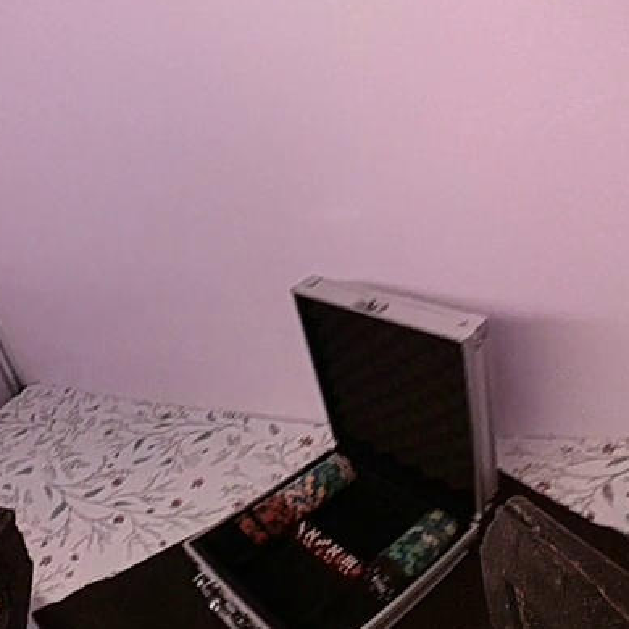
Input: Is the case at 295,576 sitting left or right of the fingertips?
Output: right
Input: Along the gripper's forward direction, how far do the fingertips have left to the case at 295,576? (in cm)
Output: 22.6 cm
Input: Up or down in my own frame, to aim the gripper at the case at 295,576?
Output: down
